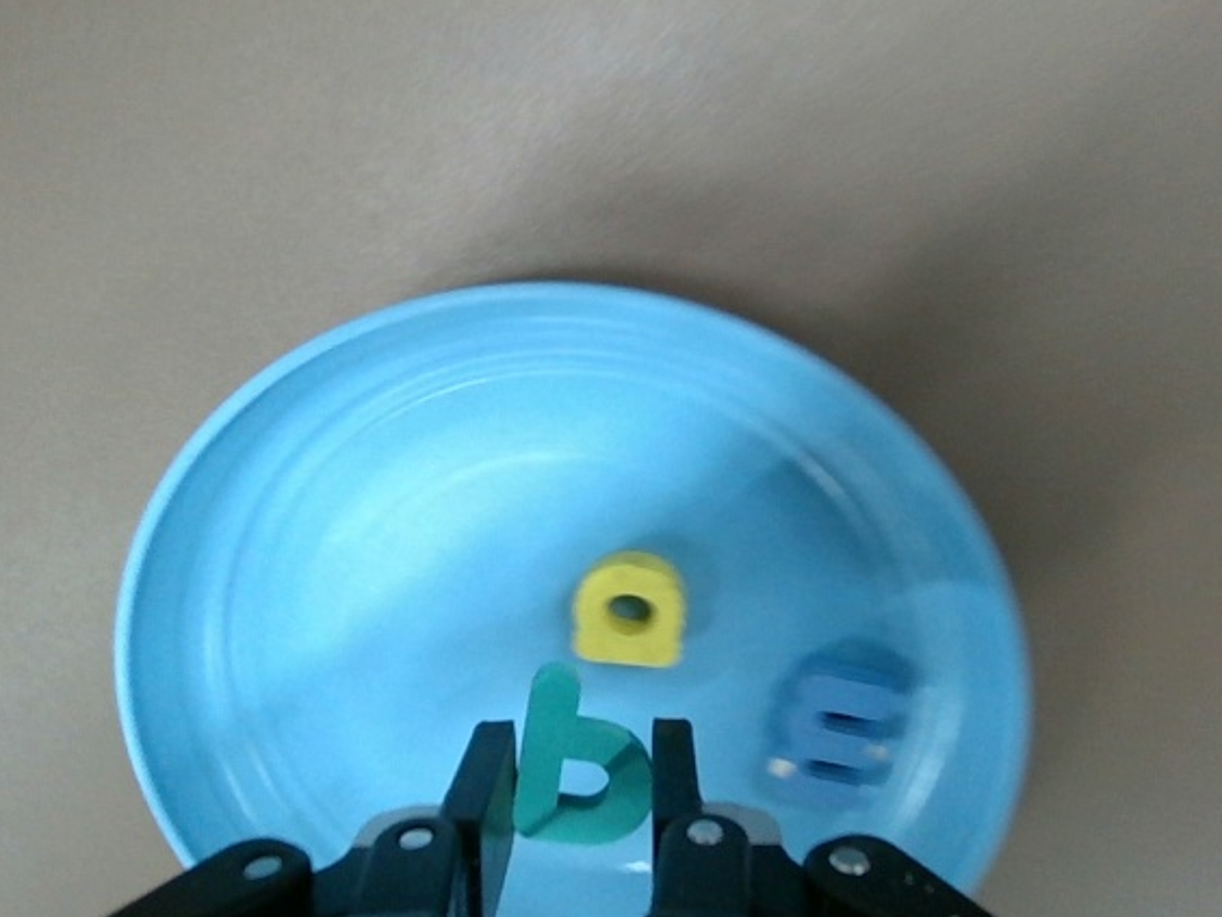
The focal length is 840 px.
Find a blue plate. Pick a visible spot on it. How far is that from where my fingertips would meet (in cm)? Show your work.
Where the fingertips would meet: pixel (580, 769), depth ~ 16.4 cm
Blue plate: pixel (362, 551), depth ~ 19.2 cm
Ahead = object depth - fingertip depth = 19.2 - 16.4 = 2.8 cm
Right of the fingertips ~ -5.2 cm
Down from the fingertips ~ -3.9 cm
Distance = sqrt(ahead**2 + right**2 + down**2) = sqrt(2.8**2 + (-5.2)**2 + (-3.9)**2) = 7.1 cm
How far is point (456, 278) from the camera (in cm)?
18.1
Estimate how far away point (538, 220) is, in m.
0.176
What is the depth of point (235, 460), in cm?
17.7
